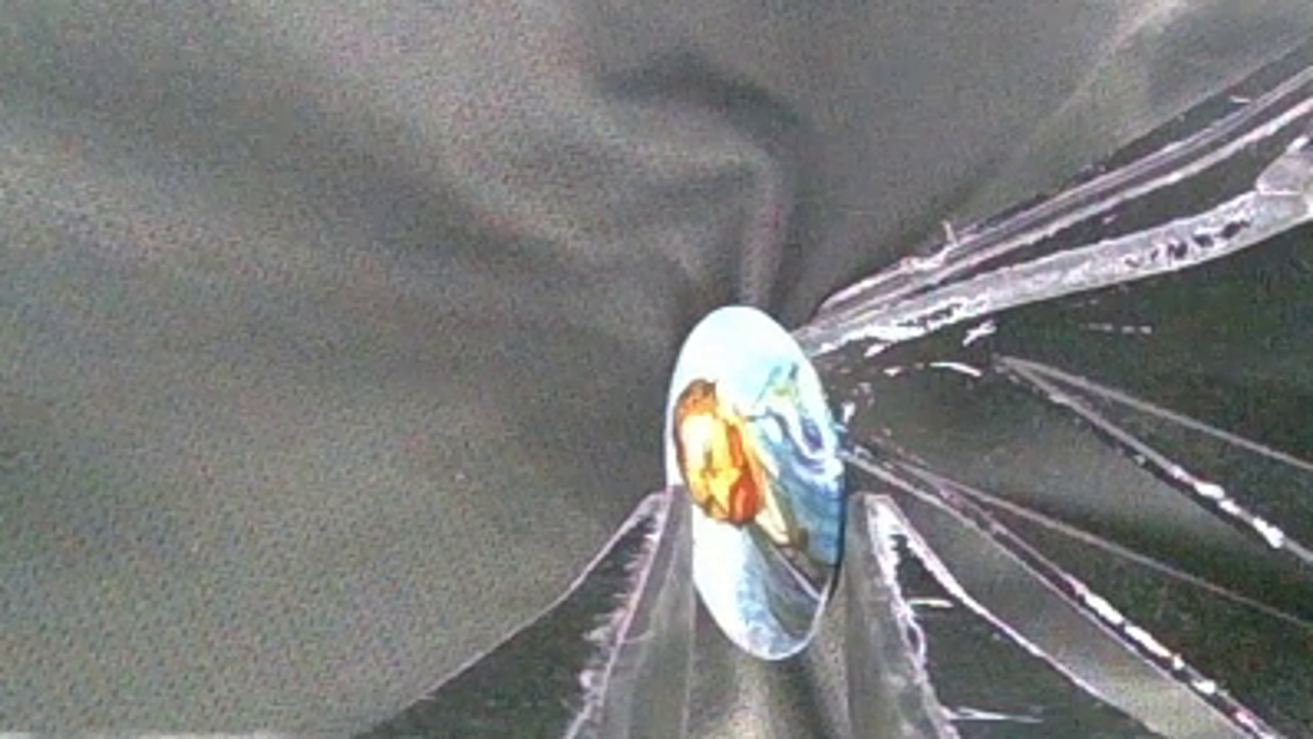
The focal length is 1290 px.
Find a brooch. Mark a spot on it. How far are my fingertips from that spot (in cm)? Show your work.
Where the fingertips would meet: pixel (764, 526), depth ≈ 14.9 cm
Brooch: pixel (757, 437), depth ≈ 15.3 cm
Ahead = object depth - fingertip depth = 15.3 - 14.9 = 0.4 cm
Right of the fingertips ≈ -0.1 cm
Down from the fingertips ≈ -1.0 cm
Total distance = √(ahead² + right² + down²) = √(0.4² + (-0.1)² + (-1.0)²) = 1.1 cm
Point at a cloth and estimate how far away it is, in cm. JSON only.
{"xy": [206, 67], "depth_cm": 14.6}
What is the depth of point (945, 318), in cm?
14.2
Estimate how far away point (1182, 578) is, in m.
0.142
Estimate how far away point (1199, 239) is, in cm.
11.5
